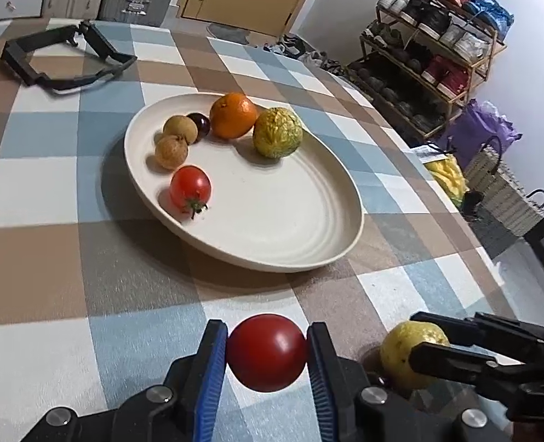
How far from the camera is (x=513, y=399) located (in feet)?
0.397

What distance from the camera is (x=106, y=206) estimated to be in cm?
20.3

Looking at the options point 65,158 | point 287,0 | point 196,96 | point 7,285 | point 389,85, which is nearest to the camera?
point 7,285

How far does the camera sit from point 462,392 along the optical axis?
0.224 m

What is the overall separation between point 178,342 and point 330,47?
2.500 metres

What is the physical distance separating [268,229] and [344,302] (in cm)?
7.8

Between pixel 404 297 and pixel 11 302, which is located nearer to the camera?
pixel 11 302

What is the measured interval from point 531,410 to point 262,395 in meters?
0.148

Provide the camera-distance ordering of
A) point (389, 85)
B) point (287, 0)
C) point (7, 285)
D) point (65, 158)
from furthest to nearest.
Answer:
point (287, 0) > point (389, 85) > point (65, 158) > point (7, 285)

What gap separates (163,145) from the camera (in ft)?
0.753

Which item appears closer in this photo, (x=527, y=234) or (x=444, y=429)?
(x=444, y=429)

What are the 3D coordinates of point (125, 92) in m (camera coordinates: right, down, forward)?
(-0.146, -0.131, 0.300)

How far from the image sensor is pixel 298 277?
234 millimetres

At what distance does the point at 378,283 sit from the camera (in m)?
0.268

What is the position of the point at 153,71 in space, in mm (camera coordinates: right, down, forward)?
(-138, -178, 351)

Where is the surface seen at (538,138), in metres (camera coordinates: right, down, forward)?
(1.315, -0.434, 1.246)

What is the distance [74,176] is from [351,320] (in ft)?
0.728

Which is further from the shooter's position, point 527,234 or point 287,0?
point 287,0

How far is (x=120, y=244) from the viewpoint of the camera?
190 mm

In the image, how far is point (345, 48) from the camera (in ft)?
6.932

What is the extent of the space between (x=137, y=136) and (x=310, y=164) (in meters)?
0.166

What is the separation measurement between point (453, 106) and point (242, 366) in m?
1.724

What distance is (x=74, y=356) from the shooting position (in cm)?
13.4
